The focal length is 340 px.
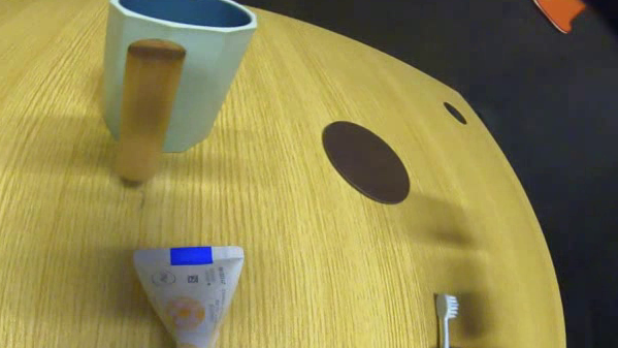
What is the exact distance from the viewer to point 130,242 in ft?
0.50

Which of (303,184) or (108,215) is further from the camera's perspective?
(303,184)

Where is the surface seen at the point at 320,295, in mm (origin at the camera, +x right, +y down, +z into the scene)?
(10, 82, 190)

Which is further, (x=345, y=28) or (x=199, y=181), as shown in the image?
(x=345, y=28)

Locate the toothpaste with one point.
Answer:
[189, 305]

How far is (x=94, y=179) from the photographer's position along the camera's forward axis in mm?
166

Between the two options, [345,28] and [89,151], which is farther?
[345,28]

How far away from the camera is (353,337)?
0.18 metres

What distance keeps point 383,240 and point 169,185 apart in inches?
6.38

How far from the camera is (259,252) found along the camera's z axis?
0.612 feet

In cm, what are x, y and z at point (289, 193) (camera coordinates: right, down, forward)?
(-1.4, 1.5, 23.0)

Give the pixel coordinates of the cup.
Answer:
(189, 66)

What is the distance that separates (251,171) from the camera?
22.6 centimetres

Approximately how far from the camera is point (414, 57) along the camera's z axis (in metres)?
0.57

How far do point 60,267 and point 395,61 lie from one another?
61.1cm

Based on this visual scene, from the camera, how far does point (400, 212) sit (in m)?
0.28

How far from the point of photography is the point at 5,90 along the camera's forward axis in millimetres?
178

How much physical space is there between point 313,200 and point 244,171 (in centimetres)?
5.4

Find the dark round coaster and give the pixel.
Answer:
[365, 161]

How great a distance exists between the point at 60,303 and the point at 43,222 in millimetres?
55
